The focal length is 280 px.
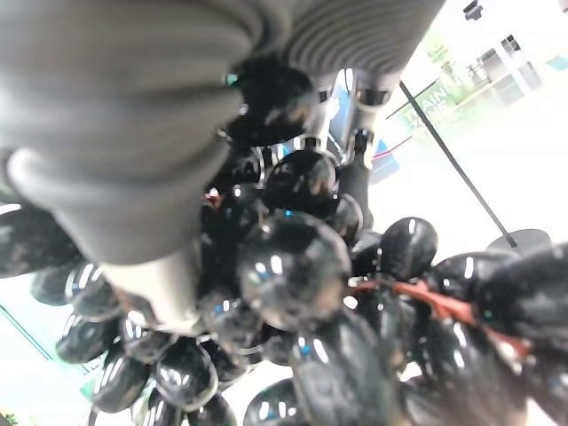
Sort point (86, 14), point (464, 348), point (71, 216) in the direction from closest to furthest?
point (86, 14), point (71, 216), point (464, 348)

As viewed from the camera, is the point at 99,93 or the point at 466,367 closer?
the point at 99,93

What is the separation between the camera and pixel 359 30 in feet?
0.33

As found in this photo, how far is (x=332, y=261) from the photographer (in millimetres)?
87

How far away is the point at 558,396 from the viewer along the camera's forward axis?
0.290 ft

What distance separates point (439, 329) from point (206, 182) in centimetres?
8.8

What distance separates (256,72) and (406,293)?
114 mm

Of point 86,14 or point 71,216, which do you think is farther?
point 71,216

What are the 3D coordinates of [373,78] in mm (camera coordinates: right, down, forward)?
(49, -71, 135)

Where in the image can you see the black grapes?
[302, 267]

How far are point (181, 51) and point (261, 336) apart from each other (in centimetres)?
8.4

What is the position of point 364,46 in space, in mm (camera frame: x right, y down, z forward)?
(36, -69, 108)

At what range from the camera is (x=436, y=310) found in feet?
0.31

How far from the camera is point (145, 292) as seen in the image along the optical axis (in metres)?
0.08

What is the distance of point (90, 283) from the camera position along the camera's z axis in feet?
0.33

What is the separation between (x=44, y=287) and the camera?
0.364 ft

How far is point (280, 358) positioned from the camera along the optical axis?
0.10 meters

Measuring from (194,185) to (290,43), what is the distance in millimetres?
64
